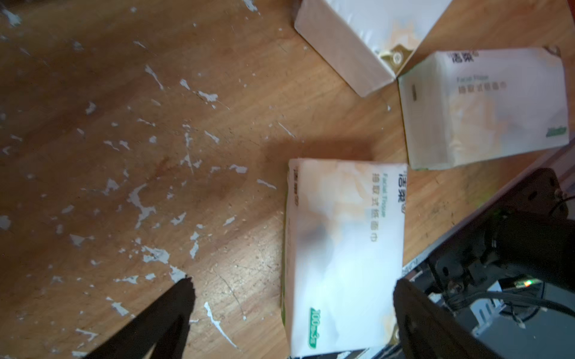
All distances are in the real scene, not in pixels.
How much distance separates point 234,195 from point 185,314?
0.102 meters

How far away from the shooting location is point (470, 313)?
23.8 centimetres

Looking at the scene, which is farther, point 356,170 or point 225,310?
point 225,310

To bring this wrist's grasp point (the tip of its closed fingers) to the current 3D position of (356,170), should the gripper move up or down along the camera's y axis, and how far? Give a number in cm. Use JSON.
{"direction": "up", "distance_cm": 5.3}

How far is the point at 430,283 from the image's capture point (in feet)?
0.753

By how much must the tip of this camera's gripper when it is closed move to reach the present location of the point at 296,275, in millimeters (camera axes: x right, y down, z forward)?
(5, 19, 52)

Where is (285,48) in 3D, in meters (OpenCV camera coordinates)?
(-0.004, -0.111, 0.191)

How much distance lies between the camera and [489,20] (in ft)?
0.784

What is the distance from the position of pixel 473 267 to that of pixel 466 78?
0.629ft

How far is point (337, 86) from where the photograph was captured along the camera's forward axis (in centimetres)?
20.2

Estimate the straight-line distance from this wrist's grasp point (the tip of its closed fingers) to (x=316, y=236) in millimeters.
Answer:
57

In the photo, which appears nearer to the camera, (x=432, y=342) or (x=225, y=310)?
(x=432, y=342)

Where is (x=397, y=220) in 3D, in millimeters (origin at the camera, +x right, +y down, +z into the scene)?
(84, 34, 157)

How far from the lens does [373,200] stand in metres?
0.153

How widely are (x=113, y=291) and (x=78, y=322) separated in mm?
32

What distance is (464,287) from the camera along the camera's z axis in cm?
22.6

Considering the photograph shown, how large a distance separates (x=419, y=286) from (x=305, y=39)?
0.275 metres

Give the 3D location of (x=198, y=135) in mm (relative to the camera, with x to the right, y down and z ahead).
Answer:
(-81, -32, 177)

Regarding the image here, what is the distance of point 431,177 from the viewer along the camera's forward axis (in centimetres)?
22.6

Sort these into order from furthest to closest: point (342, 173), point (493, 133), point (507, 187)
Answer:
point (507, 187) → point (493, 133) → point (342, 173)

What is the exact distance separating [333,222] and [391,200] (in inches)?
1.93

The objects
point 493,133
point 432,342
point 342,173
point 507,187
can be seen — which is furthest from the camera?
point 507,187

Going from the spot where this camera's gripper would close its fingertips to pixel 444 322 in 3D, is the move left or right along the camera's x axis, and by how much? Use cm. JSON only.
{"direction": "right", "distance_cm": 5.1}

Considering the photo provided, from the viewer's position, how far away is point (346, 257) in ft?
0.499

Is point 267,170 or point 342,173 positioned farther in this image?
point 267,170

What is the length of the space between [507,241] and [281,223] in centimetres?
24.5

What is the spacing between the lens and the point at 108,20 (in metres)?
0.162
